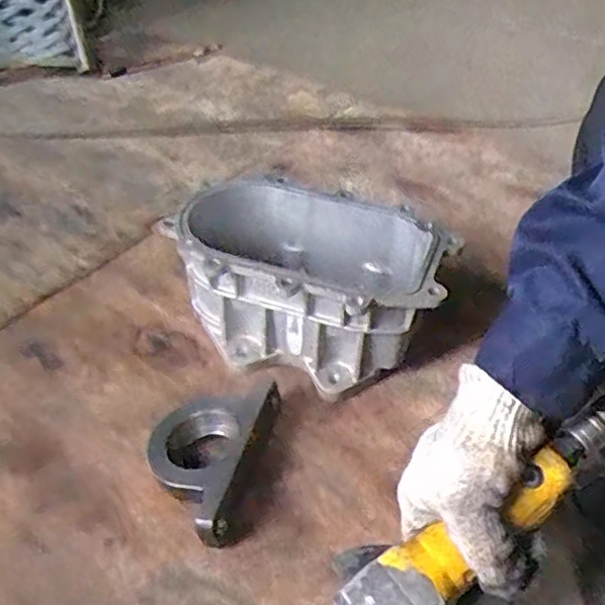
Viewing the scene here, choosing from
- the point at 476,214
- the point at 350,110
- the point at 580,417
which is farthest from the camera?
the point at 350,110

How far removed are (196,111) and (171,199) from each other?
0.242 m

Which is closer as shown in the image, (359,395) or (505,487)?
(505,487)

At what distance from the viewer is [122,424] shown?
592 mm

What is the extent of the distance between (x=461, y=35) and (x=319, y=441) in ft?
4.575

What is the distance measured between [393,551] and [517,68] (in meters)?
1.469

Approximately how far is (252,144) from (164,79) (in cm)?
30.2

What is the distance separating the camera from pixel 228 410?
1.854 feet

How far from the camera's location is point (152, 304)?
0.716 metres

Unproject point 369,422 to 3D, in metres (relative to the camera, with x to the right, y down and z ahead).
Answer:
(0.065, 0.114, 0.596)

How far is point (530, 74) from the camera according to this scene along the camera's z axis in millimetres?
1536

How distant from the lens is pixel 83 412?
0.603m

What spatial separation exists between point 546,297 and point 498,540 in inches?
5.52

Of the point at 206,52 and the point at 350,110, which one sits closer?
the point at 350,110

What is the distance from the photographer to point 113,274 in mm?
761

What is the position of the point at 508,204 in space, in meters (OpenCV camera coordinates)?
(0.291, -0.137, 0.876)

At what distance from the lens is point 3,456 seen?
1.857 ft

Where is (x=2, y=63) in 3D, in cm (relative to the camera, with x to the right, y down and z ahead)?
(-52.0, -41.6, 116.2)

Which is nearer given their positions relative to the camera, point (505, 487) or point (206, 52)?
point (505, 487)

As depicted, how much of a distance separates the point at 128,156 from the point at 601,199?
772 millimetres

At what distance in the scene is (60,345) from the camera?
2.197 ft

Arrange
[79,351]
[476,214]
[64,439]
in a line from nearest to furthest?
[64,439], [79,351], [476,214]

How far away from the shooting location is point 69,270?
2.533 feet
